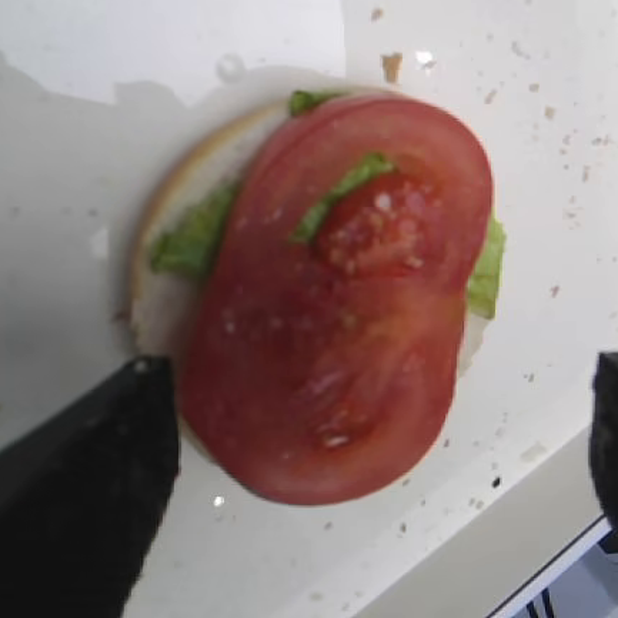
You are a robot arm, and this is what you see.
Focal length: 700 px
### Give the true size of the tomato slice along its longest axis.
In the real world, the longest dimension of the tomato slice is about 0.090 m.

